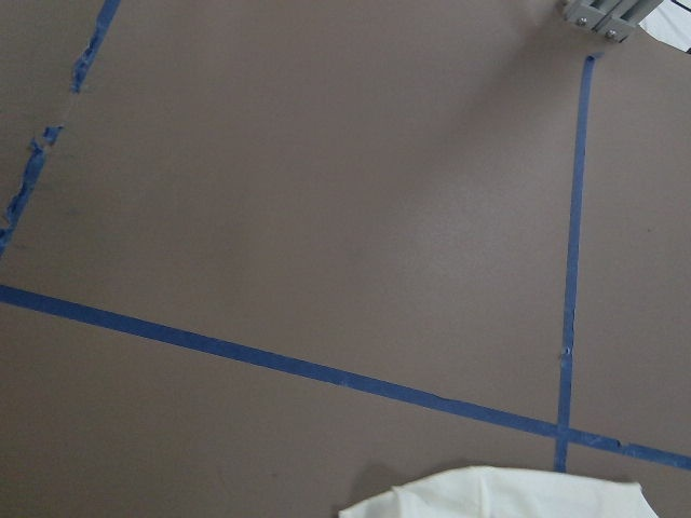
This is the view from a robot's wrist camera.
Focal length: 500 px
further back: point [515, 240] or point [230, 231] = point [515, 240]
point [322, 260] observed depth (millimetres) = 353
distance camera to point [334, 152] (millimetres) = 378
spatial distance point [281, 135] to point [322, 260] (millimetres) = 100
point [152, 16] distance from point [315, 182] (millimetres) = 174
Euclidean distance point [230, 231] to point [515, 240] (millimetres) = 220
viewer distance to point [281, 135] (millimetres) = 372
